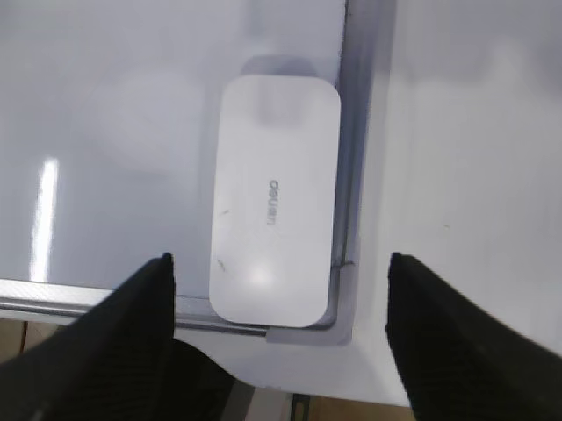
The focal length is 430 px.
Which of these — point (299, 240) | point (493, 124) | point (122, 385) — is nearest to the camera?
point (122, 385)

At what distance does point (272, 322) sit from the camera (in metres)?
0.22

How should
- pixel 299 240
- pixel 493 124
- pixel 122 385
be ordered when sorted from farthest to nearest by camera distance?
1. pixel 493 124
2. pixel 299 240
3. pixel 122 385

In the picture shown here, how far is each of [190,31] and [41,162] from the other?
11.8 centimetres

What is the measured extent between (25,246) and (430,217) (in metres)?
0.24

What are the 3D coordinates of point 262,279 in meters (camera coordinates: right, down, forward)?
(-0.010, 0.043, 0.219)

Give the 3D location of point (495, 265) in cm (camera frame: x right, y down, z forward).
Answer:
(12.3, 4.1, 25.1)

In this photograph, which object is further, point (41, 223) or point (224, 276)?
point (41, 223)

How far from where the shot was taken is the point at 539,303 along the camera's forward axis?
24.9cm

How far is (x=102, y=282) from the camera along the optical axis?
0.26m

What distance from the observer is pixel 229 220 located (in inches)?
8.57

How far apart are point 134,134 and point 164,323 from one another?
16.8cm

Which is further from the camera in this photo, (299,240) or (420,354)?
(299,240)

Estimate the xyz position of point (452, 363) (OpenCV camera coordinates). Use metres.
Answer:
(0.032, 0.032, 0.082)

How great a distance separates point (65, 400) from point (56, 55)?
0.808 ft

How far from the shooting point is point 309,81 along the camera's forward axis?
0.22 metres

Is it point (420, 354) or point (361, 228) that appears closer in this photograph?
point (420, 354)

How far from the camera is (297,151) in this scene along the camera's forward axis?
0.22m

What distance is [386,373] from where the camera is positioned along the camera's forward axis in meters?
0.26

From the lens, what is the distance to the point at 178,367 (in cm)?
26.3

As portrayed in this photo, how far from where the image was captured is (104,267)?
0.841 feet

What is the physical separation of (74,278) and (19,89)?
11.8 cm

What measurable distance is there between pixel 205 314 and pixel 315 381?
0.257 ft
